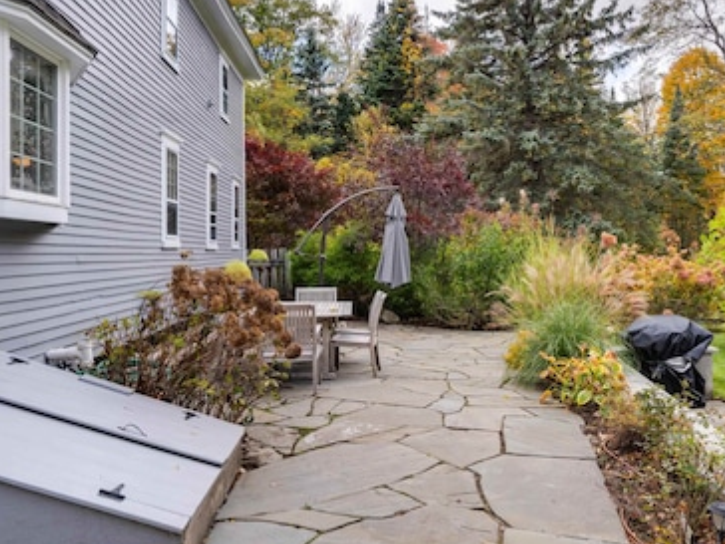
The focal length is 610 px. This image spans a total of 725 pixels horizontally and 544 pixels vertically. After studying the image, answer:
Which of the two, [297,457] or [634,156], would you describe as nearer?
[297,457]

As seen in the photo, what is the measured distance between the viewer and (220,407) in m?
4.40

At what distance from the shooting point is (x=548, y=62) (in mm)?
18269

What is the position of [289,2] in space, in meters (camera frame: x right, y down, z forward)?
(-2.71, -10.37, 23.93)

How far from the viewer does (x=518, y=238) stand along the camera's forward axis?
10.7 metres

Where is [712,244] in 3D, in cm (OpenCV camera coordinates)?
(577, -45, 938)

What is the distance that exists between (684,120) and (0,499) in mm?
21361

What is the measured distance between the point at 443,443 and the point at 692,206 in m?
23.7

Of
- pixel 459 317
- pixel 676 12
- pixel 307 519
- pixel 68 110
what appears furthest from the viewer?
pixel 676 12

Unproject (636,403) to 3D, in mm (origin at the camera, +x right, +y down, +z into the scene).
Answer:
(1889, 910, 4037)

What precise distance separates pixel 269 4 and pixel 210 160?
50.2ft

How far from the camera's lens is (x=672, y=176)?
23.3 metres

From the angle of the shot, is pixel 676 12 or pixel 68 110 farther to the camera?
pixel 676 12

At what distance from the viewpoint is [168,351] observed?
4369 mm

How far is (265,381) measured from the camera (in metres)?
4.39

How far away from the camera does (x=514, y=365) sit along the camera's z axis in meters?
6.28

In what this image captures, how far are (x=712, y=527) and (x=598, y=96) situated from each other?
17.3 meters

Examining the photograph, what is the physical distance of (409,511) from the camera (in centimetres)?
320

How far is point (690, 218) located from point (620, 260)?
1893 cm

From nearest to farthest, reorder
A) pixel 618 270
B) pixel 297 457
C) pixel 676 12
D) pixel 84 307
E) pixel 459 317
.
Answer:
pixel 297 457
pixel 84 307
pixel 618 270
pixel 459 317
pixel 676 12

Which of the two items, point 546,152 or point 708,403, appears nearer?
point 708,403

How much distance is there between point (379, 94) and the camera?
2480cm

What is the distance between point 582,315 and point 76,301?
4606 mm
